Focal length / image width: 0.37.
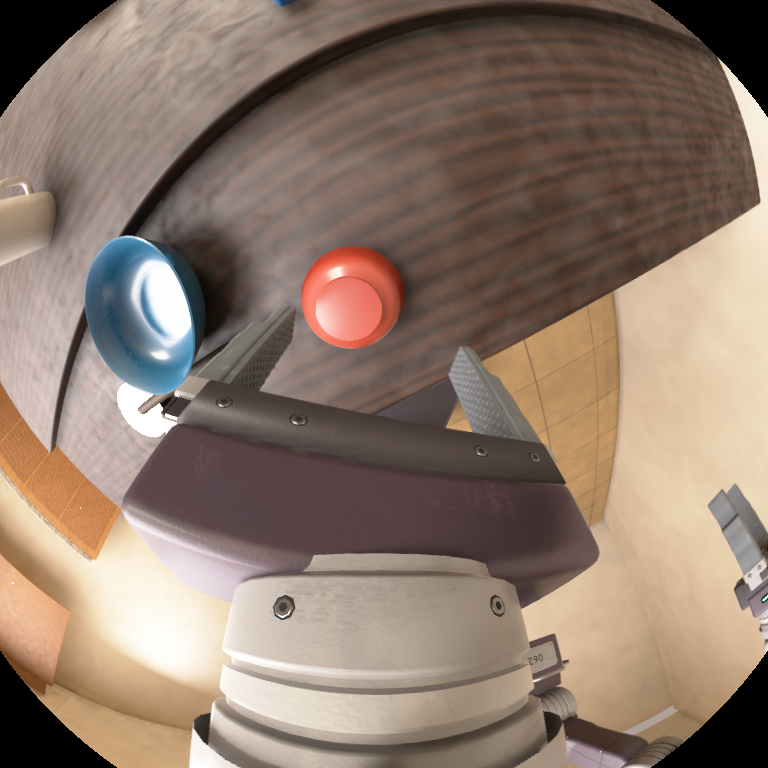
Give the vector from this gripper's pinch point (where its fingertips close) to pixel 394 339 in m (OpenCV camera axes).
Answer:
(0.015, -0.015, 0.086)

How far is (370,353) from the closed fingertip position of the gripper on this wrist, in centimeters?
9.4

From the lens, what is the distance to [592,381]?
1.343 metres

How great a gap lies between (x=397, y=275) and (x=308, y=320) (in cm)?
8.5

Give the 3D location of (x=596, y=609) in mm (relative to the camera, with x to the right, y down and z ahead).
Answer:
(2293, 2434, 1705)

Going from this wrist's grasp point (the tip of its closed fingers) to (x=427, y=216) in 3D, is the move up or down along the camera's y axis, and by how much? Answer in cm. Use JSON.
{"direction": "up", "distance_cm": 11.4}

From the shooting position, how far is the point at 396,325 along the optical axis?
0.860ft

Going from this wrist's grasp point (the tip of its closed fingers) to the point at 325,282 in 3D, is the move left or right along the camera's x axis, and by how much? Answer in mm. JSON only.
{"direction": "left", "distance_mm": 40}

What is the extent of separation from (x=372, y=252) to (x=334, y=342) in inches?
3.28

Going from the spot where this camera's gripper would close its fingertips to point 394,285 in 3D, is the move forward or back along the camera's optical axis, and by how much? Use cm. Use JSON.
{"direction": "forward", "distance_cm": 3.3}

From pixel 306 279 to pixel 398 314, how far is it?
0.275ft

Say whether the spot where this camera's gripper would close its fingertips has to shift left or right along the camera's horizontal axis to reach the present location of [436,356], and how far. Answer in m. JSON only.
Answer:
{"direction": "right", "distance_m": 0.058}

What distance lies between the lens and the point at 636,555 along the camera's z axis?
154.4cm

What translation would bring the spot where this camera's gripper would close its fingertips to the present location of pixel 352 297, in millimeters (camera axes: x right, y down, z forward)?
(-19, -38, 23)

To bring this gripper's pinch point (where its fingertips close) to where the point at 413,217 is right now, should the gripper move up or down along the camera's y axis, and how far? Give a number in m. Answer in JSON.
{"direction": "up", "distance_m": 0.113}

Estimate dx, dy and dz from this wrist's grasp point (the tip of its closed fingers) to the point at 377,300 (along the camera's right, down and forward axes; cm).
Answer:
(0.0, -3.6, 2.4)

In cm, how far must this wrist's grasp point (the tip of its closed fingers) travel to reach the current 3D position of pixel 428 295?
9.4

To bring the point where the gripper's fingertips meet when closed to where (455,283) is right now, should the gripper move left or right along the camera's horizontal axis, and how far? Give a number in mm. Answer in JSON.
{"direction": "right", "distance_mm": 70}

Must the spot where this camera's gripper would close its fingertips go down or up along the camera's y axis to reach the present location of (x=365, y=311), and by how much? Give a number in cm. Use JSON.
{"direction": "up", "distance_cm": 2.8}

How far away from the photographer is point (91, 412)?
312mm
